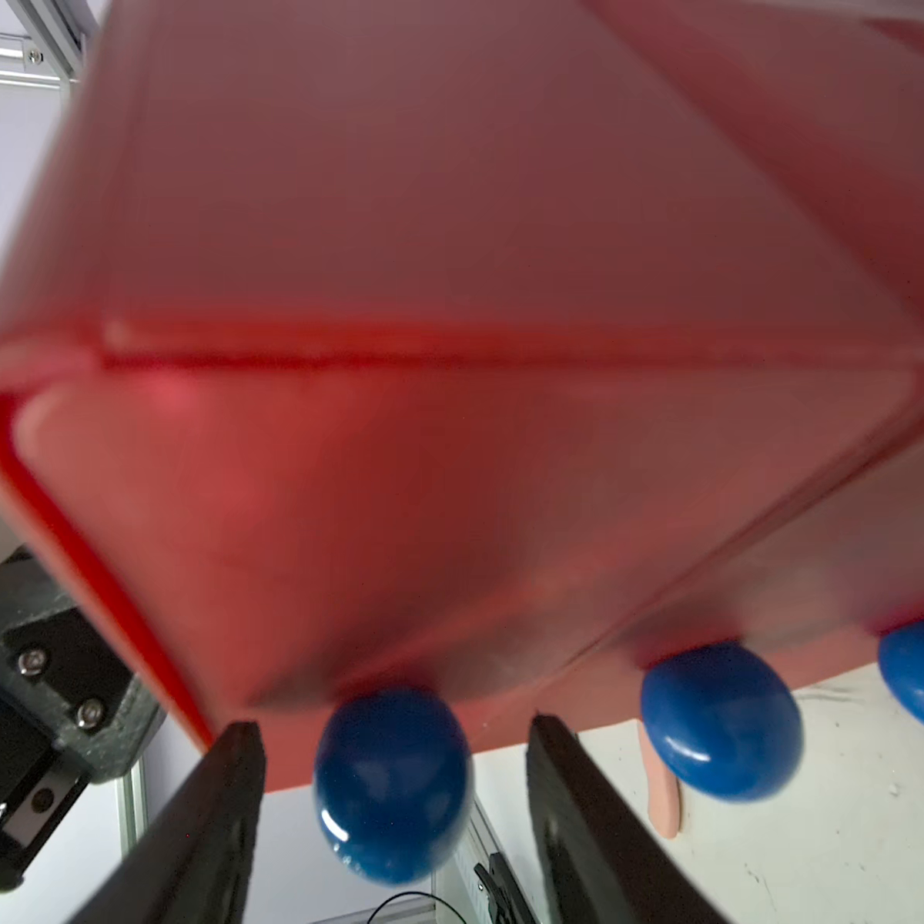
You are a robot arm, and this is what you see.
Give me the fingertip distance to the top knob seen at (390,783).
0.7 cm

